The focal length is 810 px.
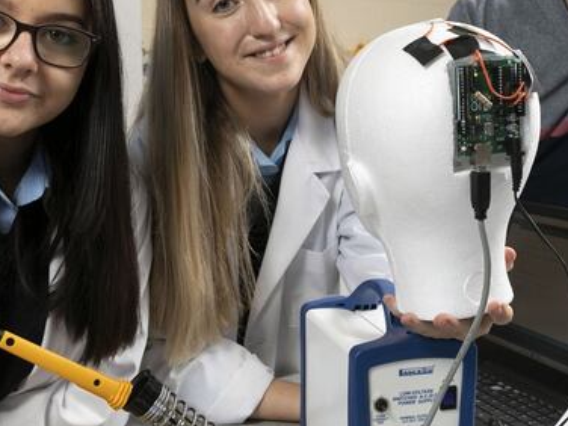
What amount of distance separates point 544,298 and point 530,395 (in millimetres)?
150

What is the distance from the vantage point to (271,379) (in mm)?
1193

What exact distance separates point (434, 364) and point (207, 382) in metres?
0.46

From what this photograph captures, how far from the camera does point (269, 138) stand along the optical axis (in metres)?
1.50

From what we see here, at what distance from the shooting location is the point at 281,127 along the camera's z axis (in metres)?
1.50

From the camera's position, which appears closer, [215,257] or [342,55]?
[215,257]

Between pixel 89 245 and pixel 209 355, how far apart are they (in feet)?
0.80

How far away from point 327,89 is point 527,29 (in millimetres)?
487

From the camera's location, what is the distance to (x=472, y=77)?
0.73 meters

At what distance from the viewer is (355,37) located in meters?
4.55

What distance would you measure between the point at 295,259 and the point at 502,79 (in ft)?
2.45

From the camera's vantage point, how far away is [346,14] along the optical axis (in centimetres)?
450

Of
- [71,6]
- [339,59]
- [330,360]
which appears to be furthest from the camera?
[339,59]

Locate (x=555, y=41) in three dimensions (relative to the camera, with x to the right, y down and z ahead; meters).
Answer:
(0.55, -0.35, 1.61)

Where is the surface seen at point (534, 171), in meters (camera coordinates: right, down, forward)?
(0.54, -0.09, 1.70)

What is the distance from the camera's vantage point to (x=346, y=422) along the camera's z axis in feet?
2.65

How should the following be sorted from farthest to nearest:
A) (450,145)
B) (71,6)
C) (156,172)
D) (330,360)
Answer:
(156,172) > (71,6) > (330,360) > (450,145)

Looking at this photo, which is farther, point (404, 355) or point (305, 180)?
point (305, 180)

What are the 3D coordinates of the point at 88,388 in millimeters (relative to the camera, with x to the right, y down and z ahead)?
(-182, 164, 775)

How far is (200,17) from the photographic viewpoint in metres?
1.32

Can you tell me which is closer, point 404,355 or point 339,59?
point 404,355

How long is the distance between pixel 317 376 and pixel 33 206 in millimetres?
492

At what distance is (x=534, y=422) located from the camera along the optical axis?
3.35ft
